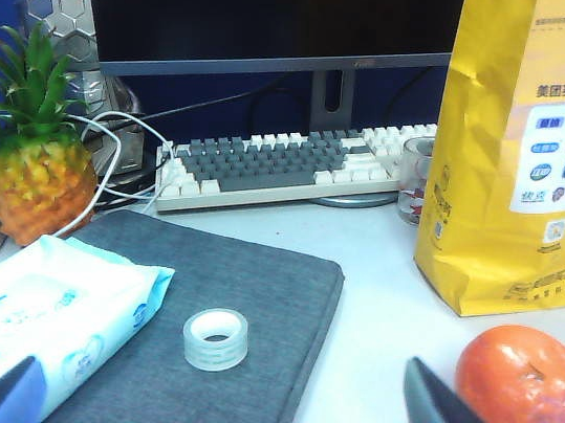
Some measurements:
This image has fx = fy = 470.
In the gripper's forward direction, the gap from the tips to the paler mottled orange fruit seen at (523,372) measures 11.7 cm.
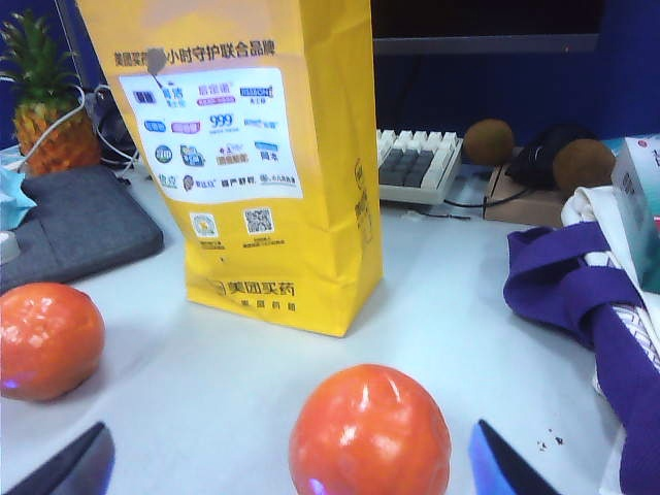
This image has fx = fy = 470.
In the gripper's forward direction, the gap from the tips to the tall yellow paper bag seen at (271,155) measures 22.5 cm.
